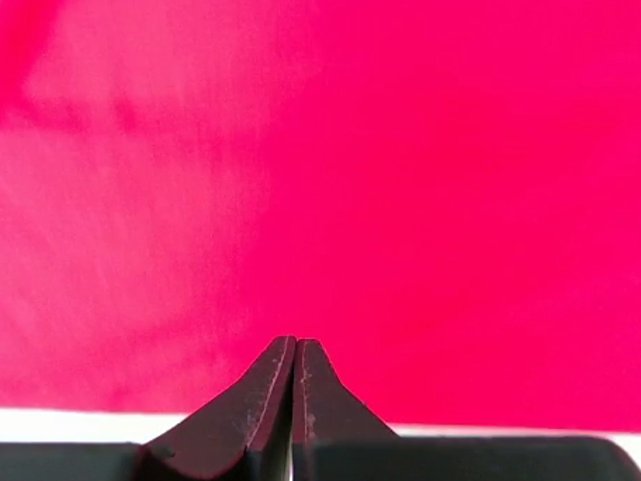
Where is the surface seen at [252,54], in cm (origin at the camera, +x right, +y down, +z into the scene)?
(-2.7, -7.3, 22.4)

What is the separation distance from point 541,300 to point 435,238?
0.189 ft

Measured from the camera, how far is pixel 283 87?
225 mm

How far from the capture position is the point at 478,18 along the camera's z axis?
21.6cm

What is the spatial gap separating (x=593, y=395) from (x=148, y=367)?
8.31 inches

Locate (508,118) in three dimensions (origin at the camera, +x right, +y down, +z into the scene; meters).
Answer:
(0.074, -0.048, 0.222)

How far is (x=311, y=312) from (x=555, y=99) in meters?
0.133

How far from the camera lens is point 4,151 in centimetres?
23.8

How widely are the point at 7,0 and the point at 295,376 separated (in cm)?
20.4

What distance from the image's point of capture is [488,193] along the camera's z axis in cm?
22.8

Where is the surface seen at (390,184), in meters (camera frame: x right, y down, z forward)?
(0.028, -0.022, 0.227)

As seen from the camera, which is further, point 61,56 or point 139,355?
point 139,355

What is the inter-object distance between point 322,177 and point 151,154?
0.073 metres

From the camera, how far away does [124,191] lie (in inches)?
9.43

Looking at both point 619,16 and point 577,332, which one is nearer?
point 619,16

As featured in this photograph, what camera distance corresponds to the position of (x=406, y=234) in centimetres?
23.1

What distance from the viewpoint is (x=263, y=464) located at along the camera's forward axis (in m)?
0.066

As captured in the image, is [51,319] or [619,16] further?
[51,319]

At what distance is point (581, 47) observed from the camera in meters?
0.218

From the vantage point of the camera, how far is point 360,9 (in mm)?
218

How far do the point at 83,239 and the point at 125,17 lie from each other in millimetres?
95
